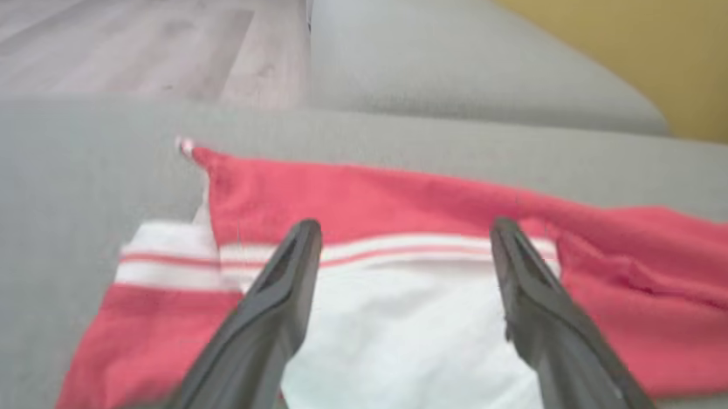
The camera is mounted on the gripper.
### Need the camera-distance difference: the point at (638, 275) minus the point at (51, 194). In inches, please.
about -1.9 in

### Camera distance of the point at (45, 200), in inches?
about 9.9 in

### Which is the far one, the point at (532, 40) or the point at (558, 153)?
the point at (532, 40)

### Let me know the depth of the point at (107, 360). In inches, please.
about 6.3 in

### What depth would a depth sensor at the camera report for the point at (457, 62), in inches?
about 25.1 in

